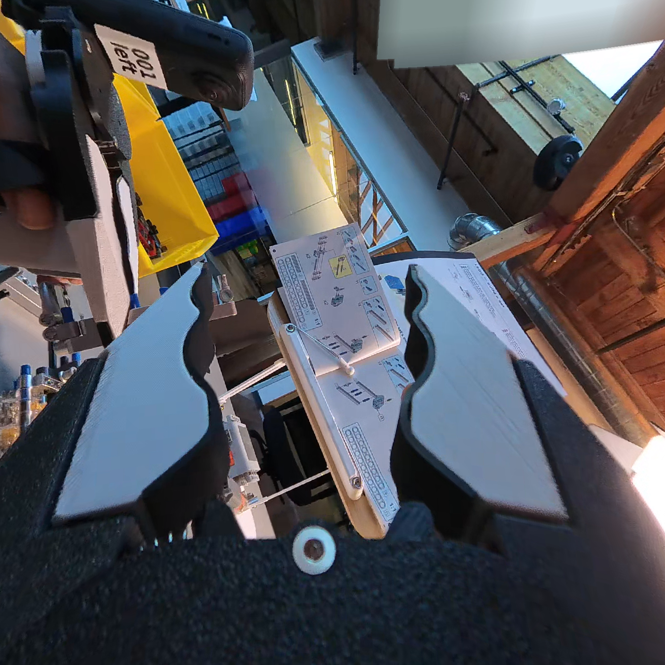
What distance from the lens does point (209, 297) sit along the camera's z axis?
0.12m

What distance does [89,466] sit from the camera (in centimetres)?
6.6

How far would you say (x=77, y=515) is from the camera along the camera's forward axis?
2.36 inches

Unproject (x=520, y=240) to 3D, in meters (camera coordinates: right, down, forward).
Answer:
(1.410, -0.712, 2.900)

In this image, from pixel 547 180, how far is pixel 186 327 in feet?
11.29

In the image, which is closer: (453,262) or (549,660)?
(549,660)

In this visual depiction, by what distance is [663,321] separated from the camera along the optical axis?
2587 millimetres

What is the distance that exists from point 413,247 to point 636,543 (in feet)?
15.24

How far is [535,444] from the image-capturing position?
0.245 ft

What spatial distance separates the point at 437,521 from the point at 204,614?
4.3 centimetres

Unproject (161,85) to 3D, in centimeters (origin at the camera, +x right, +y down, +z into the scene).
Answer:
(-10.3, -14.9, 21.3)

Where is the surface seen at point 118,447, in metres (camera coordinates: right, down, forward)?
(-0.040, 0.021, 0.070)

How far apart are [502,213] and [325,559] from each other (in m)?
4.89

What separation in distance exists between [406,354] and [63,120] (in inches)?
6.79

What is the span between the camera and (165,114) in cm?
300.3

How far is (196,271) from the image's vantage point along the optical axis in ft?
0.40

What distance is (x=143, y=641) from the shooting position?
45 mm

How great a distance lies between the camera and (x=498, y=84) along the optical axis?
3.47 meters

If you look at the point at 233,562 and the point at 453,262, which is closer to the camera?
the point at 233,562
